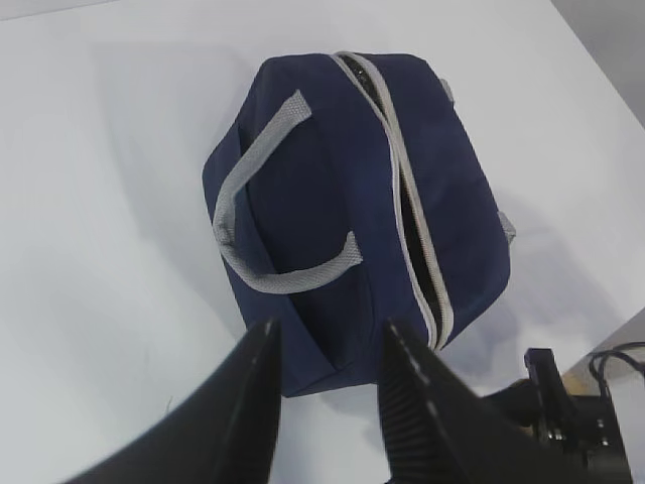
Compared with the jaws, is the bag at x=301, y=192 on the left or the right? I'd say left.
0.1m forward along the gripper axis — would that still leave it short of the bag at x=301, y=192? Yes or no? Yes
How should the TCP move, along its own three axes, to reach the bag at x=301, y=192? The gripper should go 0.018m to the left, 0.027m down and 0.223m forward.
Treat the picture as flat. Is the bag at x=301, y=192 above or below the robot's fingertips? The bag at x=301, y=192 appears above the robot's fingertips in the picture.
